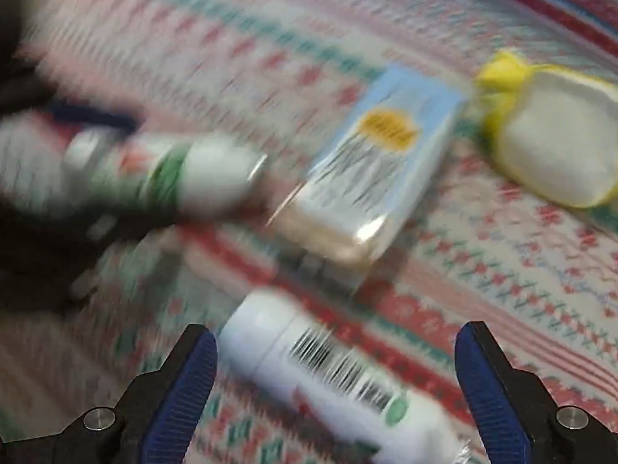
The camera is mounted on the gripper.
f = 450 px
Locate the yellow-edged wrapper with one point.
564,136
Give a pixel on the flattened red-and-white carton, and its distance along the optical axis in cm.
There isn't a flattened red-and-white carton in this view.
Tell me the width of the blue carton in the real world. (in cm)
4.9 cm
